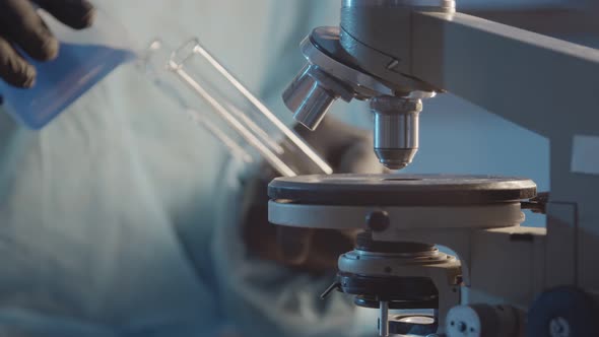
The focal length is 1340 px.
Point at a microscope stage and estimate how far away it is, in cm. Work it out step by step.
Location: (400, 190)
Opposite edges: (268, 190), (534, 190)
Apparent span = 534 − 268 = 266 px
Actual span ≈ 14.5 cm
Distance from the camera = focal length × actual span ÷ apparent span = 1340 × 14.5 ÷ 266 = 73.0 cm
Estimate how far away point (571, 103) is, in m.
0.702
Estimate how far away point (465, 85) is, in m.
0.738
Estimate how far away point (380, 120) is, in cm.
77.8
